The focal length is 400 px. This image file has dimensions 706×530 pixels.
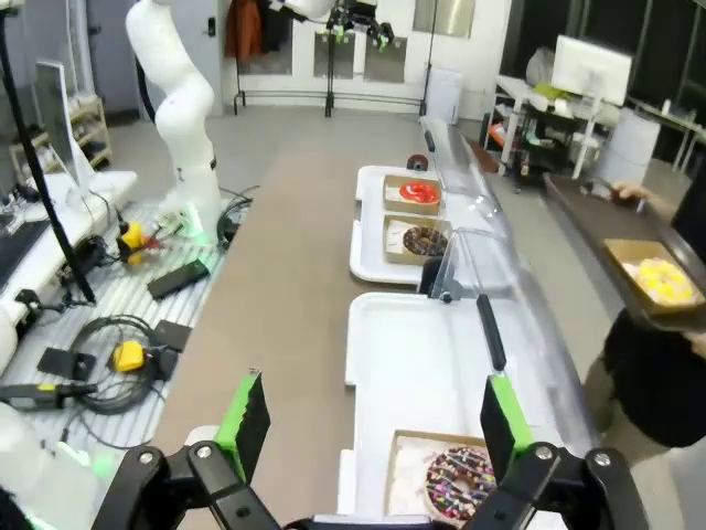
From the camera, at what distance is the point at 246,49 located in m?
3.526

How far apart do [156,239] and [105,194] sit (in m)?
0.354

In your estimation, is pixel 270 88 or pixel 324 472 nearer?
pixel 324 472

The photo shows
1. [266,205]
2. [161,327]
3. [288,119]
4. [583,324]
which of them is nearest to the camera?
[161,327]

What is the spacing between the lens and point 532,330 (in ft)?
1.344

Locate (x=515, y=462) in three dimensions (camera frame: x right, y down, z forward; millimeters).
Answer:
(40, 47, 87)

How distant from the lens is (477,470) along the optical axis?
40.9 centimetres

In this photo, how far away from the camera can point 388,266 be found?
2.425 ft

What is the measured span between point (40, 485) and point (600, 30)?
4.908 metres

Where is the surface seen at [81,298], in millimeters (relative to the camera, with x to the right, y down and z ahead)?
(-677, 63, 831)

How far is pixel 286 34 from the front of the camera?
3604 mm

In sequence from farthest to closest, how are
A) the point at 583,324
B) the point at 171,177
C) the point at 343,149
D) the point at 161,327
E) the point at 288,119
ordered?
1. the point at 288,119
2. the point at 343,149
3. the point at 171,177
4. the point at 583,324
5. the point at 161,327

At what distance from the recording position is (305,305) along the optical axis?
2.190 feet

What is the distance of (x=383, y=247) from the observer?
0.781 m

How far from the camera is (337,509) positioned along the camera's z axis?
40.7 cm

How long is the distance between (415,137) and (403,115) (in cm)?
63.5

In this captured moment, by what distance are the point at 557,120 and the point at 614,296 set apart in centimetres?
158.7

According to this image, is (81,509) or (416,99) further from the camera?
(416,99)

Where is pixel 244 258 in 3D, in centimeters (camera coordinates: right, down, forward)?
(-21.2, -2.7, 75.4)

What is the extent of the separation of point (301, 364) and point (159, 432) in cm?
22.8

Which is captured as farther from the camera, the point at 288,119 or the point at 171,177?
the point at 288,119

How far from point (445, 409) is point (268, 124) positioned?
11.921 feet

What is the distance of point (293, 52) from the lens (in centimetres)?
373.3
